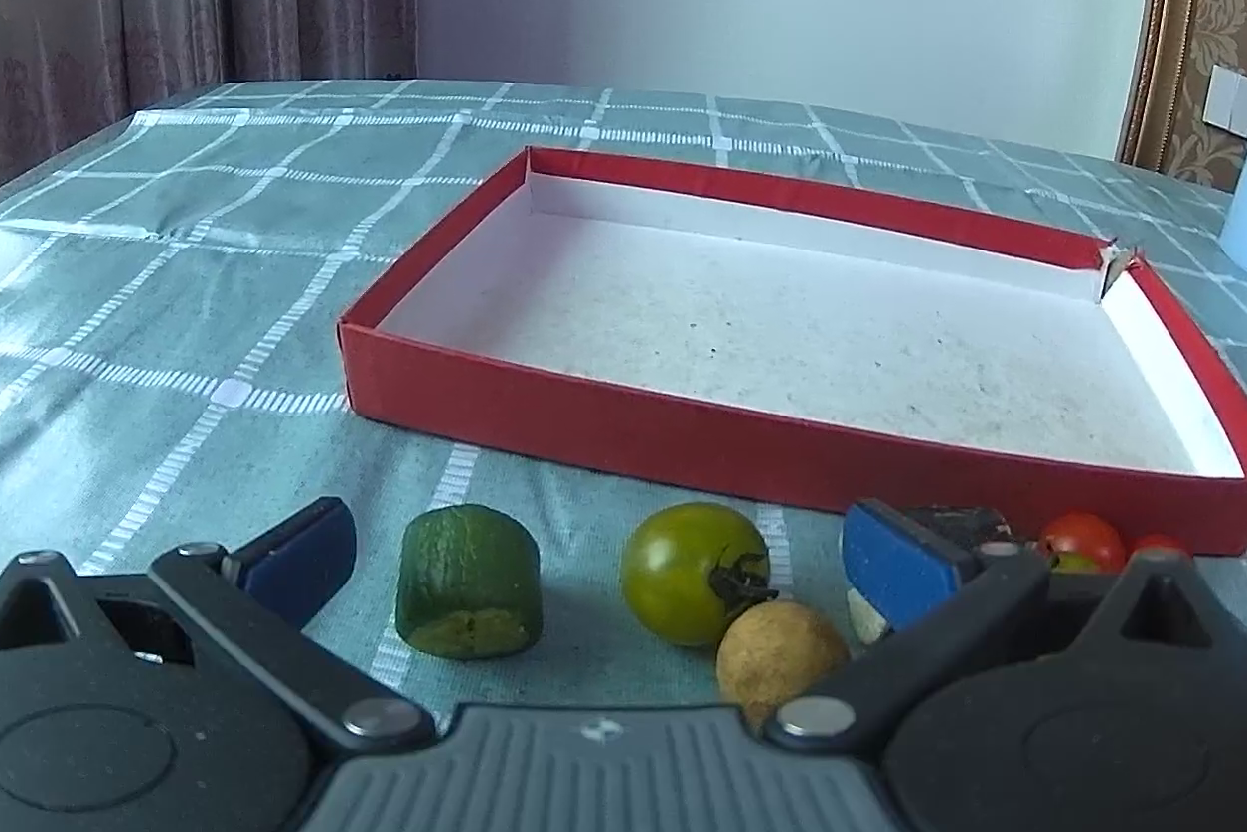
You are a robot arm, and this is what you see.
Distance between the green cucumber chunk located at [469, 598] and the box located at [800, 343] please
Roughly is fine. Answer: 18 centimetres
